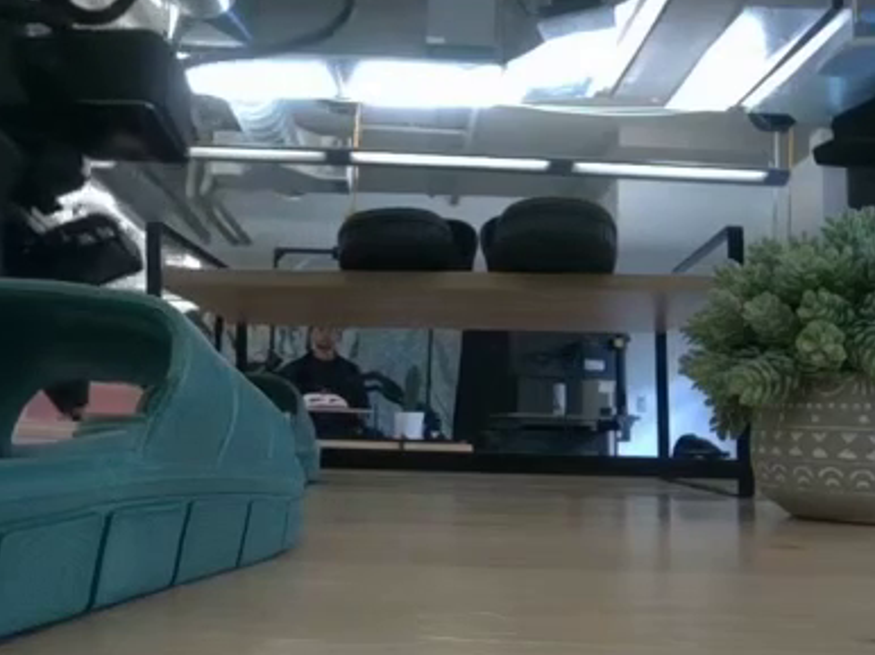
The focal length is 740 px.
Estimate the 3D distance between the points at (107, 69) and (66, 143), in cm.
5.4
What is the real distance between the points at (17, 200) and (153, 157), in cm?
5.9
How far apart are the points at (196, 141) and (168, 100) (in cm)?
4.2
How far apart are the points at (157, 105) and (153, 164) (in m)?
0.06
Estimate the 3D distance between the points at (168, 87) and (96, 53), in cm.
2.7
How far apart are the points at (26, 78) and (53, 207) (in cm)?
5.8
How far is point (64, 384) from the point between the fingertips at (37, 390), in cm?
2.8
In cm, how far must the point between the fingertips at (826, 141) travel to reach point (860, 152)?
3.8
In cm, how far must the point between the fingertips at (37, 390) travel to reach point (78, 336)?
4.1
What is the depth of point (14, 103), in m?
0.27
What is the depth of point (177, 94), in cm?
29.5
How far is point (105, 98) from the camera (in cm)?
27.1
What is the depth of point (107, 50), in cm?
27.5
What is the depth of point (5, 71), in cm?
26.8
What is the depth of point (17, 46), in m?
0.28
